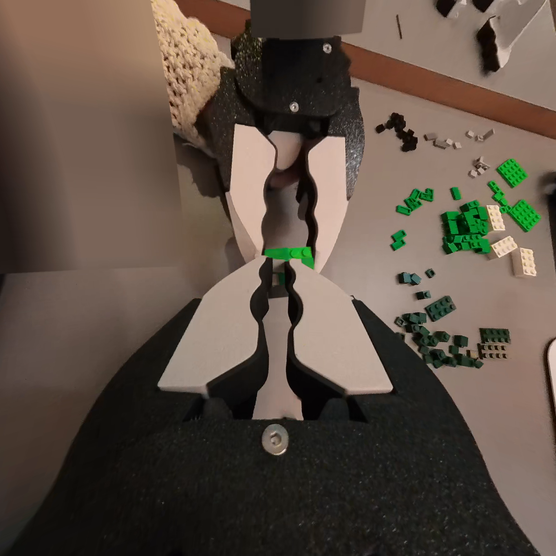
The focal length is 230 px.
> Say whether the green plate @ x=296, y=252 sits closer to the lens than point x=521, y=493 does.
Yes.
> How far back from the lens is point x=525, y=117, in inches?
12.3 inches.
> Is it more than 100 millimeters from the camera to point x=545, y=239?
Yes.
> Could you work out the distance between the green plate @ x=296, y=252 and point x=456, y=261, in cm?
22.1 centimeters.
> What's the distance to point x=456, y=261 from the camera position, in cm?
26.4 centimeters.
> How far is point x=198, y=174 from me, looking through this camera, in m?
0.238 meters.
